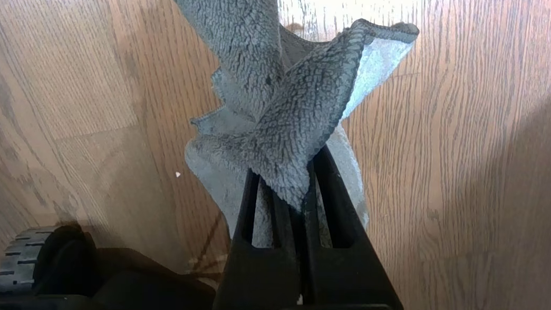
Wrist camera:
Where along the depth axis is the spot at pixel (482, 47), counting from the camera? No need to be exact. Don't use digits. Seventeen inches.
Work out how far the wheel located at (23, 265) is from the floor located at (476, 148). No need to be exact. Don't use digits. Twenty-five inches.
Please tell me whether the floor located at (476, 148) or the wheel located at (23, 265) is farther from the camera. The floor.
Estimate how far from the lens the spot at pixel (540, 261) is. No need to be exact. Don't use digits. Twenty-three inches.
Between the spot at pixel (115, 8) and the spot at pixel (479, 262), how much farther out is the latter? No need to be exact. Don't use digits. Seven inches.
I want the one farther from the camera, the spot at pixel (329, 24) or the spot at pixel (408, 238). The spot at pixel (408, 238).
